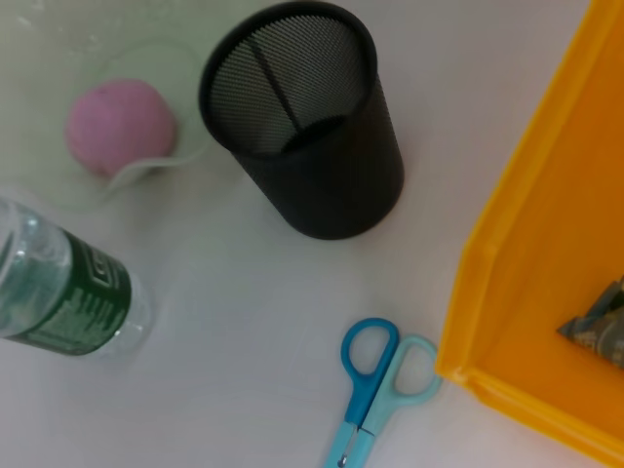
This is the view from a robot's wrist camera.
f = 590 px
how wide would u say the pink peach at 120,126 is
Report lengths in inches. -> Approx. 2.7 in.
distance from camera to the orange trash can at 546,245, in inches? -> Approx. 11.8 in.
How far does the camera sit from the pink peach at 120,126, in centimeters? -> Approx. 35.2 cm.
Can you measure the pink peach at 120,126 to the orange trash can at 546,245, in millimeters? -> Approx. 248 mm.
